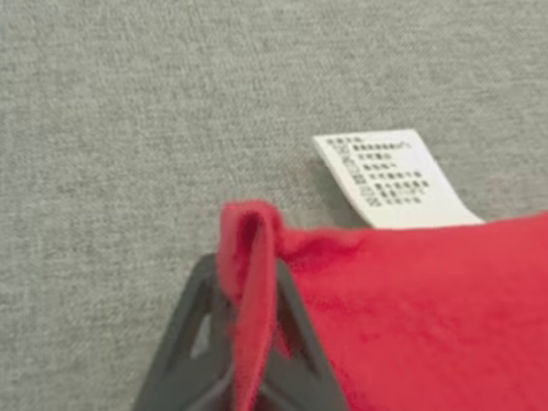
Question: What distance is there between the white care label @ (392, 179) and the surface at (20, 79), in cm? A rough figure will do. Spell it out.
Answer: Nine centimetres.

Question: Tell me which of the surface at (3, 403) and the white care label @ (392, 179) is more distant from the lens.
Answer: The white care label @ (392, 179).

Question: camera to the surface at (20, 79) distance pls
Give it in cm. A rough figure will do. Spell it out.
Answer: Fifteen centimetres.

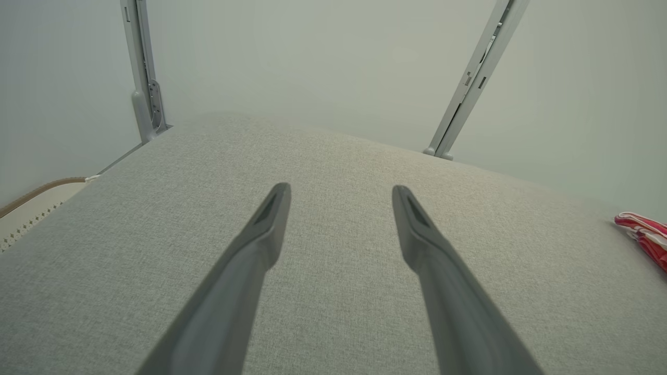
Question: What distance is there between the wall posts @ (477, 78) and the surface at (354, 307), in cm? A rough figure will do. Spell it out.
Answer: Seventy-six centimetres.

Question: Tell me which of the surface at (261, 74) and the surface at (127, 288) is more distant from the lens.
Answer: The surface at (261, 74).

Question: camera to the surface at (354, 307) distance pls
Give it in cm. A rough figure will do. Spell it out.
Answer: Twenty-three centimetres.

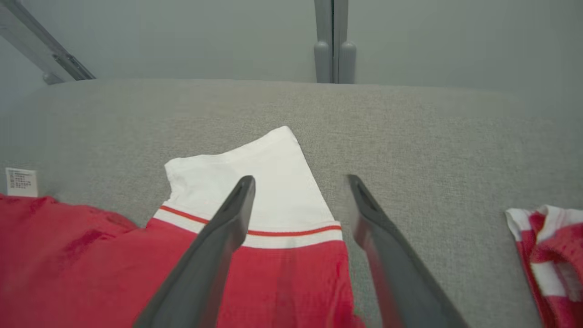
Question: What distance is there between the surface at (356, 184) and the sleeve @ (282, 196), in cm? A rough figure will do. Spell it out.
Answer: Eleven centimetres.

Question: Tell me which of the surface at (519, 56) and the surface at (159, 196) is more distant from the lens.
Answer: The surface at (519, 56).

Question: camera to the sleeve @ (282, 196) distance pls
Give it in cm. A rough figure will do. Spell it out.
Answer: Twenty centimetres.

